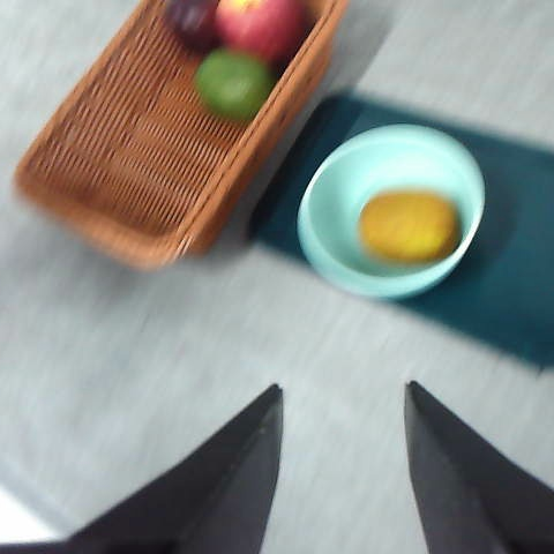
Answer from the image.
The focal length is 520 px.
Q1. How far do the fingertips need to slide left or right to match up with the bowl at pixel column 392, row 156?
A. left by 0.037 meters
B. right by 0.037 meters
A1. B. right by 0.037 meters

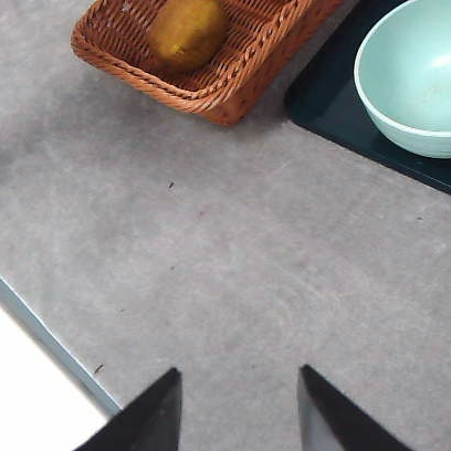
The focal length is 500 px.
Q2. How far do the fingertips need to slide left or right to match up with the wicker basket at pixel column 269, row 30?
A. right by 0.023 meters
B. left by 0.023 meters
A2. A. right by 0.023 meters

